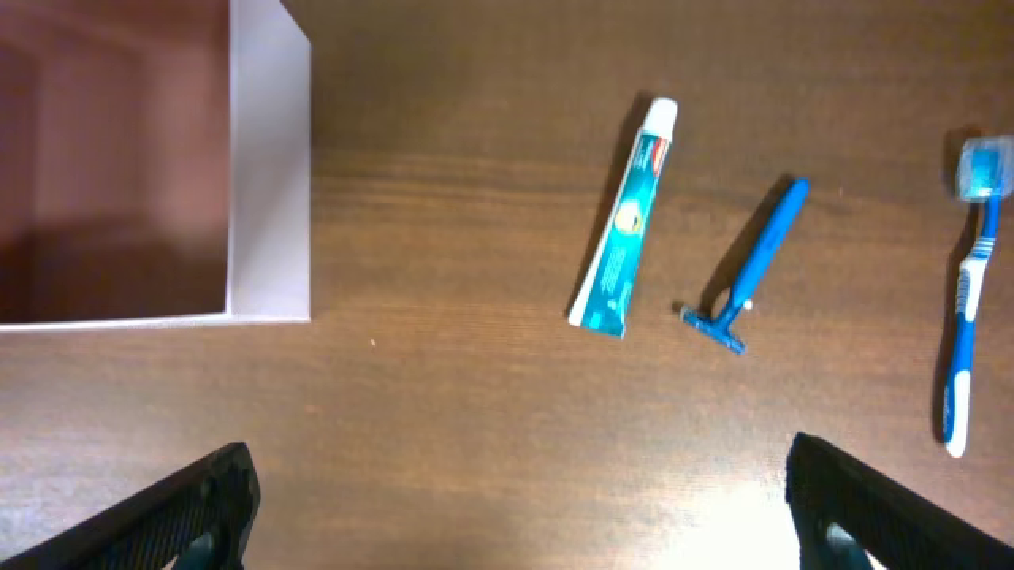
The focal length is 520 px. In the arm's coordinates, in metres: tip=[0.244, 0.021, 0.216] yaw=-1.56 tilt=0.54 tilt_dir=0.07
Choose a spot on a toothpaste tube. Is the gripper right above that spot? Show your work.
Toothpaste tube: at (596, 311)
Going straight down, the gripper lands at: (516, 379)
Error right in the image ≈ 0.048 m
Error up in the image ≈ 0.042 m
Image right, in the arm's axes = (cos(yaw), sin(yaw)) = (cos(-1.56), sin(-1.56)) = (0.011, -1.000)
Image up, in the arm's axes = (-sin(yaw), cos(yaw)) = (1.000, 0.011)
Move = error right * image right + error up * image up = 0.048 * (0.011, -1.000) + 0.042 * (1.000, 0.011) = (0.043, -0.048) m
New position = tip + move = (0.244, 0.021) + (0.043, -0.048) = (0.287, -0.027) m
Length of the move = sqrt(0.043^2 + (-0.048)^2) = 0.064 m
Lined up (within 0.02 m)? 0.064 >= 0.02, so no
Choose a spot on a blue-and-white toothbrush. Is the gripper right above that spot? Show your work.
Blue-and-white toothbrush: at (987, 152)
Going straight down, the gripper lands at: (516, 379)
Error right in the image ≈ 0.285 m
Error up in the image ≈ 0.140 m
Image right, in the arm's axes = (cos(yaw), sin(yaw)) = (cos(-1.56), sin(-1.56)) = (0.011, -1.000)
Image up, in the arm's axes = (-sin(yaw), cos(yaw)) = (1.000, 0.011)
Move = error right * image right + error up * image up = 0.285 * (0.011, -1.000) + 0.140 * (1.000, 0.011) = (0.143, -0.283) m
New position = tip + move = (0.244, 0.021) + (0.143, -0.283) = (0.387, -0.262) m
Length of the move = sqrt(0.143^2 + (-0.283)^2) = 0.317 m
Lined up (within 0.02 m)? 0.317 >= 0.02, so no
